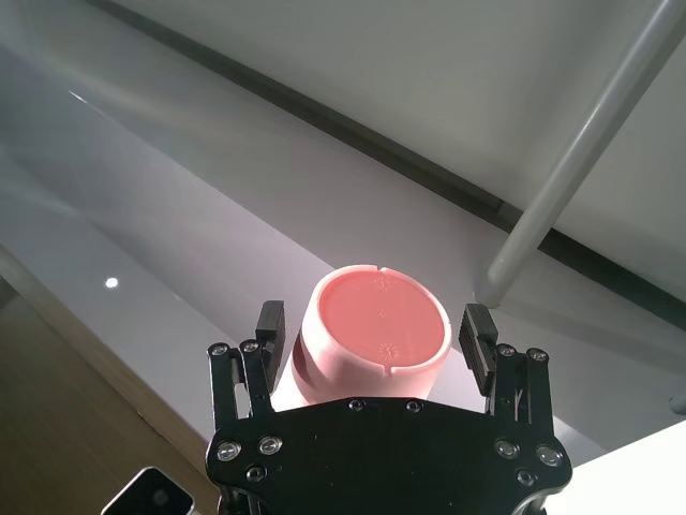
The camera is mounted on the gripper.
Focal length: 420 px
Input: Camera-to-pixel (75, 421) range?
Output: 113.3 cm
Input: what is distance of the grey rail near (579, 161) to the camera
Output: 57.0 cm
Input: Check whether the distance from the camera to pixel (182, 102) exceeds 210 cm.
Output: no
Input: I want to know how far pixel (396, 101) is from the camera.
Output: 93.8 cm
Input: Measure pixel (70, 476) to the grey rail near (579, 161), straight line.
Output: 131.4 cm
Input: Is distance camera to pixel (118, 205) smaller than 240 cm?
Output: yes
